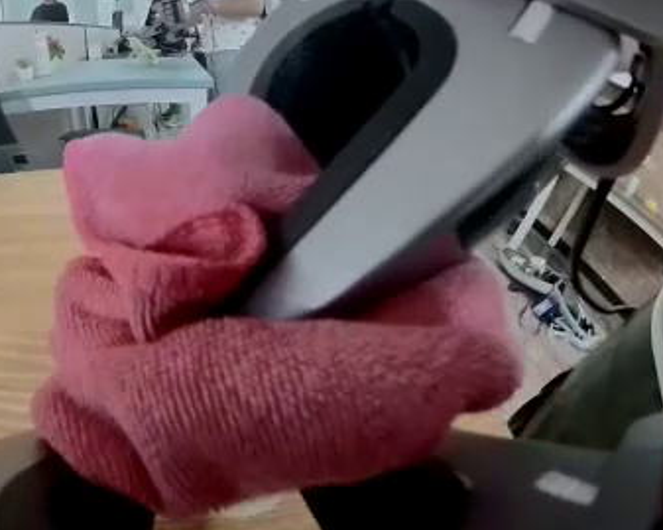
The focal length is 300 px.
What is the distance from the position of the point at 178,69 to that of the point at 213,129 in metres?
1.192

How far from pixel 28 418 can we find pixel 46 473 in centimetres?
8.6

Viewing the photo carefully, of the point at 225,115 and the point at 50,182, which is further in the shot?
the point at 50,182

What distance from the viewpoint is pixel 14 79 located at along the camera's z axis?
55.2 centimetres

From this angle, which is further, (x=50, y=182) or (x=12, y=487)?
(x=50, y=182)

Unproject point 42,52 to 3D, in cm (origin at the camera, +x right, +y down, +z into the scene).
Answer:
(-101.7, -84.4, 61.5)

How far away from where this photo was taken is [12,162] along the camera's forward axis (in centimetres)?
40.3

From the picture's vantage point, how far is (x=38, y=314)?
0.339ft

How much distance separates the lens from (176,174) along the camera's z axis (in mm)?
68

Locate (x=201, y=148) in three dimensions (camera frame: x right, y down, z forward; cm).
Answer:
(-3.3, -3.1, 7.0)

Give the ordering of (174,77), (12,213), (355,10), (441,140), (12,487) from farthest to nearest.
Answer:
(174,77), (12,213), (355,10), (441,140), (12,487)

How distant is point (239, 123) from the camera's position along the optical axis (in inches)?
2.97

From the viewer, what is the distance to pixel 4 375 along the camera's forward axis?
75 millimetres

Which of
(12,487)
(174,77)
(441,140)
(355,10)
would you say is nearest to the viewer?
(12,487)

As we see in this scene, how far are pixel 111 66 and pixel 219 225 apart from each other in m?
1.479

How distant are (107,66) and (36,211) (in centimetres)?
129.2

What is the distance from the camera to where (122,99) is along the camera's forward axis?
0.660 m

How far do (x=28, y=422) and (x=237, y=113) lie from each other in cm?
14.3

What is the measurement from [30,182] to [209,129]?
0.876 feet

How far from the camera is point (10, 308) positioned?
0.097m

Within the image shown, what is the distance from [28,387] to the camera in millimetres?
78

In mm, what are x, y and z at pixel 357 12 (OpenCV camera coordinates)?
(14, -83, 84)
